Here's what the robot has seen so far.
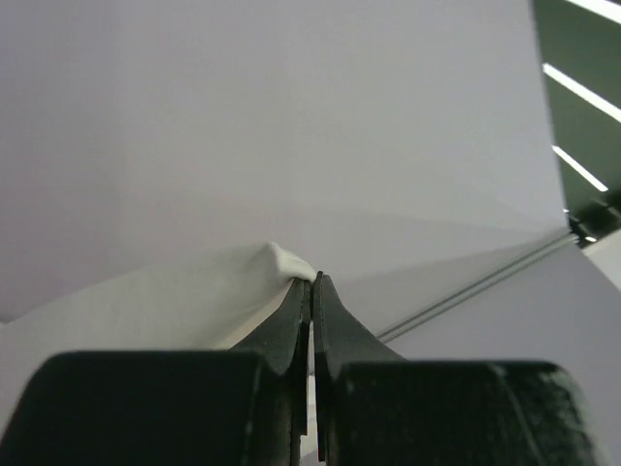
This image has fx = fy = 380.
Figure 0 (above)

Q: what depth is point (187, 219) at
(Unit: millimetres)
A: 594
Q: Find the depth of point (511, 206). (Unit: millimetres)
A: 765
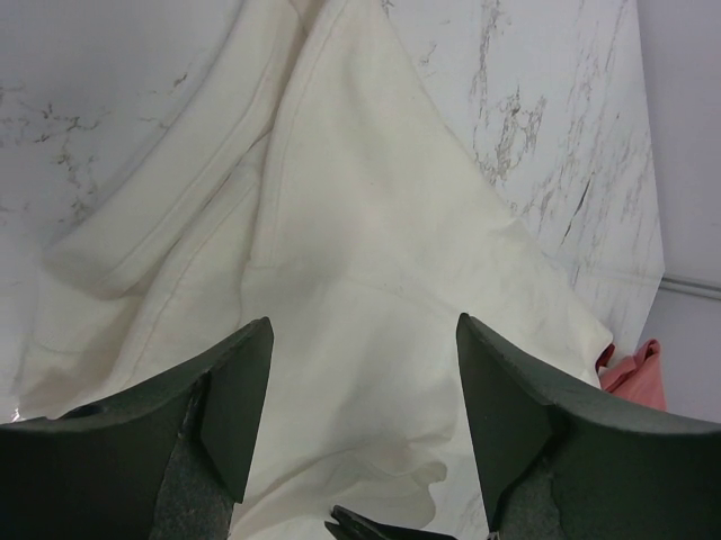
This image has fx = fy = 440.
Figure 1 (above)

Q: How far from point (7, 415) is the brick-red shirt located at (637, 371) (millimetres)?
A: 675
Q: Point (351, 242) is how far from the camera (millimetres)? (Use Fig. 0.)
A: 729
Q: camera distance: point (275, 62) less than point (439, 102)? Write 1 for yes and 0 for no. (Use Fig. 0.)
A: 1
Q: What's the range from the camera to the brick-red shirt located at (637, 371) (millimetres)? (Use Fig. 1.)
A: 601
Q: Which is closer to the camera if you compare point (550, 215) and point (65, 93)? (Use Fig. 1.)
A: point (65, 93)
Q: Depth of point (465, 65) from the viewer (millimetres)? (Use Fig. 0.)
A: 499
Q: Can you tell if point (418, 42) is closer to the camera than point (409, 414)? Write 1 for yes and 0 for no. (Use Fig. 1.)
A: 1
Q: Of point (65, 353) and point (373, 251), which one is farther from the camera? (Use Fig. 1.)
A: point (373, 251)
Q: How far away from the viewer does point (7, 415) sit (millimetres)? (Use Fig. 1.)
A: 152
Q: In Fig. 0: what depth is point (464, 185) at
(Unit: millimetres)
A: 682
